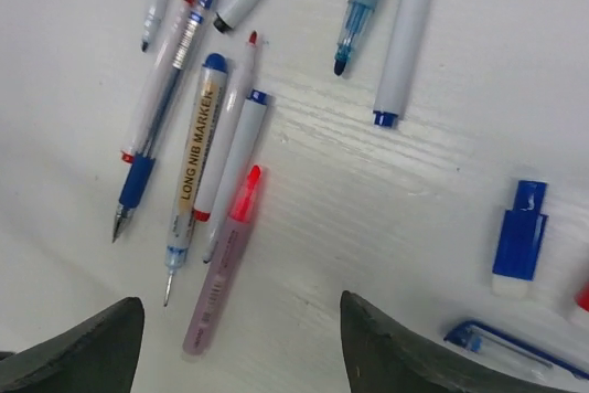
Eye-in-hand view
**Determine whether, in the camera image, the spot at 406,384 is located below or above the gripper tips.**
Below.

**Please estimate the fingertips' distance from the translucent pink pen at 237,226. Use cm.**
About 6.2 cm.

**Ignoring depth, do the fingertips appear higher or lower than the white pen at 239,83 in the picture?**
Lower.

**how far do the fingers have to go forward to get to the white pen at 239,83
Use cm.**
About 10.0 cm.

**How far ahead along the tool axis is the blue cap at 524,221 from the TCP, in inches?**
About 0.7 in.

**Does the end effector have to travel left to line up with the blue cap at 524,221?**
No.

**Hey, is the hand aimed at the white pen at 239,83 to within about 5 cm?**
Yes.

